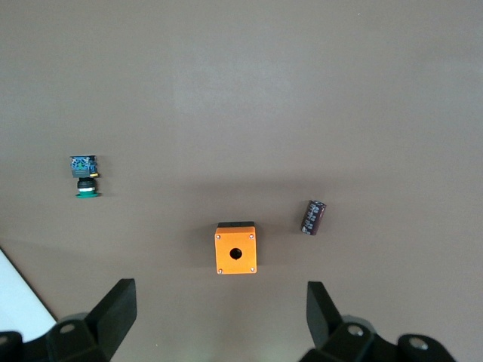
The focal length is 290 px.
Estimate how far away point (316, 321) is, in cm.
13.1
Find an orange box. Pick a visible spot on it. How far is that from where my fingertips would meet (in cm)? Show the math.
Where the fingertips would meet: pixel (224, 288), depth: about 16.4 cm
Orange box: pixel (235, 237), depth: about 51.5 cm
Ahead = object depth - fingertip depth = 51.5 - 16.4 = 35.1 cm
Right of the fingertips: about -0.3 cm
Down from the fingertips: about 3.9 cm
Straight-line distance = sqrt(ahead^2 + right^2 + down^2) = sqrt(35.1^2 + (-0.3)^2 + 3.9^2) = 35.3 cm
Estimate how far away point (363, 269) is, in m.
0.59
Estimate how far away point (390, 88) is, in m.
0.52
